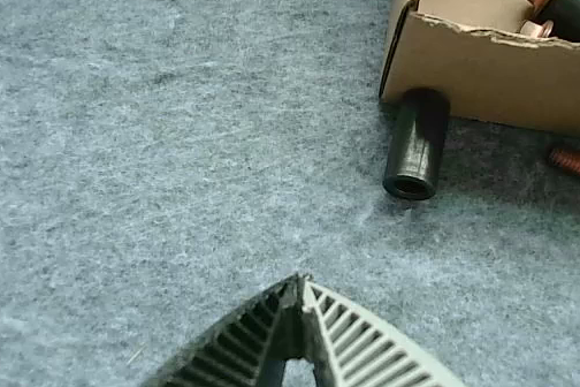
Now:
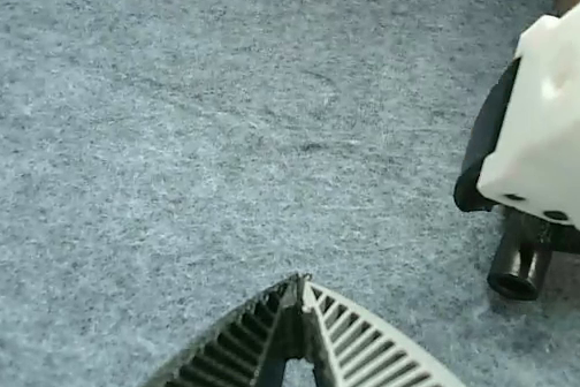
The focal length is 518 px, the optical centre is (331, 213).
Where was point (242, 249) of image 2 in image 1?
[103, 202]
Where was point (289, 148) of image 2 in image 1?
[139, 83]
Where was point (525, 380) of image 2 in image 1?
[419, 274]
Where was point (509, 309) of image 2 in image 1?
[396, 207]
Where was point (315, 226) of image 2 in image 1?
[181, 162]
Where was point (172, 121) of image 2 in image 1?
[0, 78]
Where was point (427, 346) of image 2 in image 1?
[317, 261]
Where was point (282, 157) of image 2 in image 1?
[133, 95]
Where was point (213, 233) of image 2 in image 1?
[69, 192]
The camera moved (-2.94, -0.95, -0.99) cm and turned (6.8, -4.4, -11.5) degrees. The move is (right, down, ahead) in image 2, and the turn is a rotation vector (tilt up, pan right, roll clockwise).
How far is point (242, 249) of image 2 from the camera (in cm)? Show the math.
Match in image 1: (103, 202)
Lens distortion: small
Without the rotation = (103, 202) rotated by (-6.8, 4.4, 11.5) degrees = (149, 223)
Disparity in x = 149 - 242 = -93 px
Pixels from centre = 149 - 331 = -182 px
Depth = (focal length × move right - pixels from centre × move ahead) / disparity = (518 × (-2.94) - (-182) × (-0.99)) / (-93) = (-1522.92 - 180.18) / (-93) = -1703.1 / (-93) = 18.3 cm
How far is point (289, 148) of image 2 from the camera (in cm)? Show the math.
Match in image 1: (139, 83)
Lens distortion: small
Without the rotation = (139, 83) rotated by (-6.8, 4.4, 11.5) degrees = (209, 119)
Disparity in x = 209 - 289 = -80 px
Pixels from centre = 209 - 331 = -122 px
Depth = (focal length × move right - pixels from centre × move ahead) / disparity = (518 × (-2.94) - (-122) × (-0.99)) / (-80) = (-1522.92 - 120.78) / (-80) = -1643.7 / (-80) = 20.5 cm
